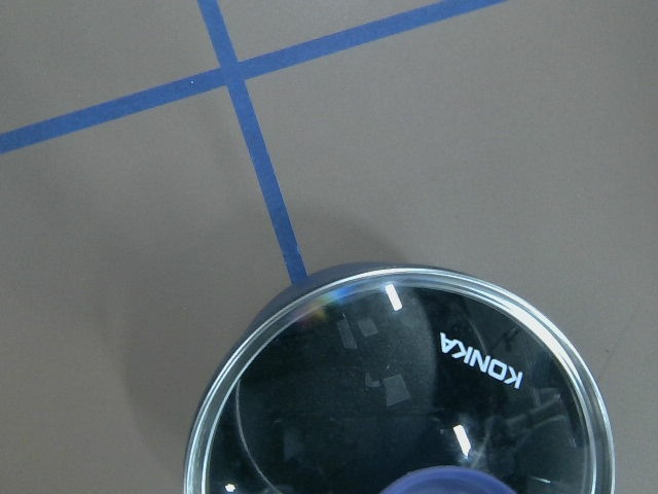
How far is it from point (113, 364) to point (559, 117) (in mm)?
293

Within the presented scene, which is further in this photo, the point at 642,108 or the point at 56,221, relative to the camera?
the point at 642,108

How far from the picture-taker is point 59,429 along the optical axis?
266 millimetres

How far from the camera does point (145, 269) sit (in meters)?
0.27

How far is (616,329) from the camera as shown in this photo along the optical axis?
0.29 m

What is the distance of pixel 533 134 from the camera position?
11.00 inches

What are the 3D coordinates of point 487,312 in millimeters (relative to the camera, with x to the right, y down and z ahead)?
(75, 30, 225)

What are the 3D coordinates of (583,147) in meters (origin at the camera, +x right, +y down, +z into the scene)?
(0.151, -0.060, 0.283)

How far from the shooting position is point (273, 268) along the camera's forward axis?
0.27 meters

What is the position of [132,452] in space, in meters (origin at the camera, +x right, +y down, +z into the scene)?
(-0.111, 0.115, 0.270)

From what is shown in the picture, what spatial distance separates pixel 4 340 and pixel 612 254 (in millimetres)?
353

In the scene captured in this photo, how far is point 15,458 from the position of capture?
0.868 feet

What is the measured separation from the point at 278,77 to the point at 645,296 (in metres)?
0.26

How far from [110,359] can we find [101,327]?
1.9 centimetres

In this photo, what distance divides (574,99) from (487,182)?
7.1cm

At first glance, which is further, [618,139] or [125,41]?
[618,139]

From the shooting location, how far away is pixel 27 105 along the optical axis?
0.25 m

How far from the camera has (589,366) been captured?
291mm

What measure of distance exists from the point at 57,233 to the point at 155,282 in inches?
2.31

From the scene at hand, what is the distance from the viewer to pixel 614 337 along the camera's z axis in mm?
291
